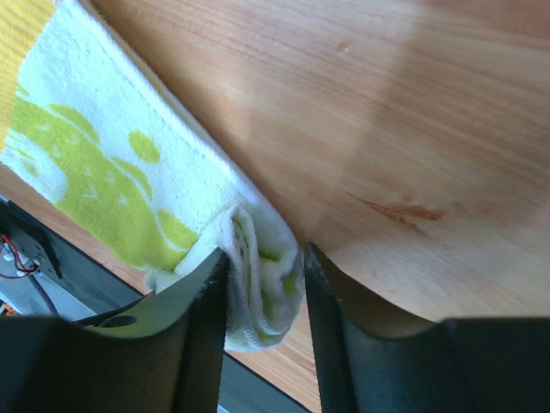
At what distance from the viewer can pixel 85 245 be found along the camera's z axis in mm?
297

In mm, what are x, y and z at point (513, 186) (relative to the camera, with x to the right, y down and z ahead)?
(60, -5, 91)

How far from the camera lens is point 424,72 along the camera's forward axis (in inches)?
3.36

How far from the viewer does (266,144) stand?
0.412 ft

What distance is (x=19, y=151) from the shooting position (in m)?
0.178

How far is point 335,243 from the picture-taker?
13.8cm

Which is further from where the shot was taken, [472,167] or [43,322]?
[472,167]

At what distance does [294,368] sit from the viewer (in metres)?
0.228

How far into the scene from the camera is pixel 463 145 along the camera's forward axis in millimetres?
91

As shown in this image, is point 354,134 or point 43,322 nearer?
point 43,322

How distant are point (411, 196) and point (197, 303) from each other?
67 millimetres

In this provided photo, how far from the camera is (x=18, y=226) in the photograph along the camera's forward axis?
1.090 ft

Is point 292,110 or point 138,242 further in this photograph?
point 138,242

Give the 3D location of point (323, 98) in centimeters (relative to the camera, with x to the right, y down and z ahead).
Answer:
(1.4, -3.1, 10.4)

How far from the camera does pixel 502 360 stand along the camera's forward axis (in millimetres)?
33

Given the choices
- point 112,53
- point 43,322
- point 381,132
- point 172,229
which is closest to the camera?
point 43,322

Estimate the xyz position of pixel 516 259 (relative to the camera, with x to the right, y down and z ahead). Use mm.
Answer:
(68, 15, 103)

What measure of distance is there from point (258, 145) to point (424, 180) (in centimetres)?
5.5

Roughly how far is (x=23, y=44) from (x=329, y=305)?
14.7 centimetres

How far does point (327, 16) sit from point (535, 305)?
102 millimetres

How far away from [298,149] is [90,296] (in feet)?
1.092

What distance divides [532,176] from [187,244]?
4.98 inches

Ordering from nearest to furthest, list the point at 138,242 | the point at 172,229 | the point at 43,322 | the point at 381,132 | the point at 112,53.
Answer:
the point at 43,322 → the point at 381,132 → the point at 112,53 → the point at 172,229 → the point at 138,242
